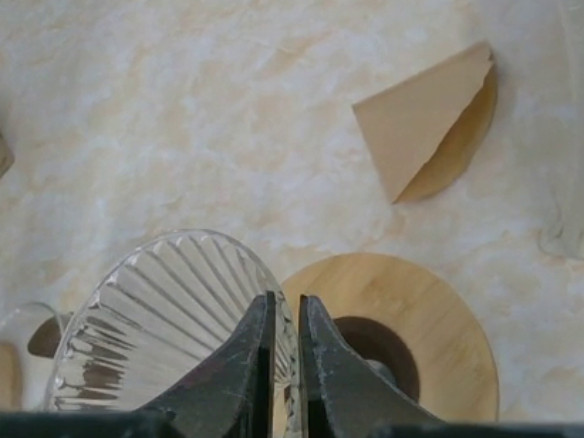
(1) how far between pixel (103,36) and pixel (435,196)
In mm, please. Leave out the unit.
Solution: 467
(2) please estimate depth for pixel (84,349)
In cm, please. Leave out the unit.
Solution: 19
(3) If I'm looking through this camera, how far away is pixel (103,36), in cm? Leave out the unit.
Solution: 67
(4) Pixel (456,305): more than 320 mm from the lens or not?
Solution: nope
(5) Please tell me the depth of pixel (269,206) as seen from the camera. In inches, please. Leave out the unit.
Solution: 18
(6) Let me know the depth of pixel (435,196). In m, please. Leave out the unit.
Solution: 0.40
